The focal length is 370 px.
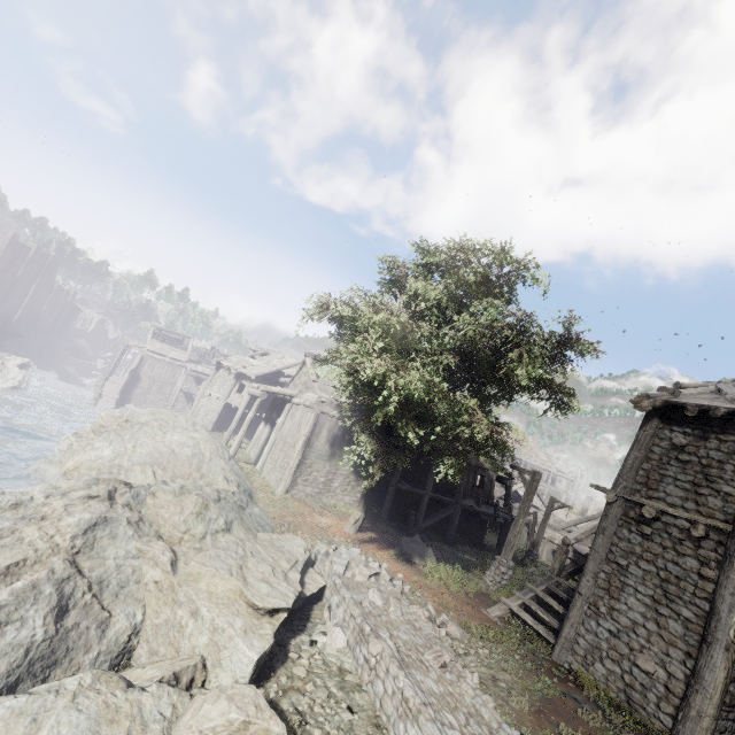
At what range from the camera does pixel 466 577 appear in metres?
14.9

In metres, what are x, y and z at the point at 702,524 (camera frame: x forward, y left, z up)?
(8.73, -7.96, -3.73)

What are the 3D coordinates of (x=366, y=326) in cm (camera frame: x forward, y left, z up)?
(1364, 2, 151)

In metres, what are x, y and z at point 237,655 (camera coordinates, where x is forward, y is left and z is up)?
(6.17, 2.19, -4.83)

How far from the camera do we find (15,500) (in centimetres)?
701

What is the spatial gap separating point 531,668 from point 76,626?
9.89 metres

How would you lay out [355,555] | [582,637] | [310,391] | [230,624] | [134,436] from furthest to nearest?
1. [310,391]
2. [134,436]
3. [355,555]
4. [582,637]
5. [230,624]

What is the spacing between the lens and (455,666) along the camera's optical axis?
7.65m

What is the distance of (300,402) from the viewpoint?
22844 millimetres

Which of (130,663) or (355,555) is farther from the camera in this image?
(355,555)

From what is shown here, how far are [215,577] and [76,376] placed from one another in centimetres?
5389

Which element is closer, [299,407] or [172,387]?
[299,407]

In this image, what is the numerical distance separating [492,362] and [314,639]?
10085 mm

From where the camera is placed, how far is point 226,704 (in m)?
5.02

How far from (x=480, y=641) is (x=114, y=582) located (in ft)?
29.3

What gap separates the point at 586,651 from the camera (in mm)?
9375

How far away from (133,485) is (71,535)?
264cm

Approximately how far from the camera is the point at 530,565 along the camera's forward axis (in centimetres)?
2289

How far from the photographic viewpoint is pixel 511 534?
46.3ft

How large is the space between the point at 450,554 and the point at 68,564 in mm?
16621

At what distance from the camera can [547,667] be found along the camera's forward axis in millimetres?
9352

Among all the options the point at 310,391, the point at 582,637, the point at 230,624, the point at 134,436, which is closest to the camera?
the point at 230,624
